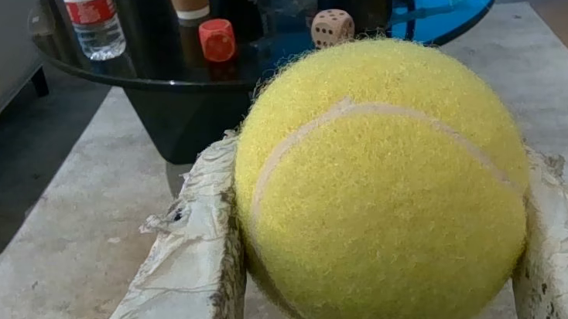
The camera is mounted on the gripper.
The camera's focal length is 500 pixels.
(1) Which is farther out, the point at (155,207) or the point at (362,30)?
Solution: the point at (155,207)
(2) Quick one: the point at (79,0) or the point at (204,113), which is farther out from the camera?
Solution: the point at (204,113)
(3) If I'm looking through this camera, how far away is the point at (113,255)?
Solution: 108.2 cm
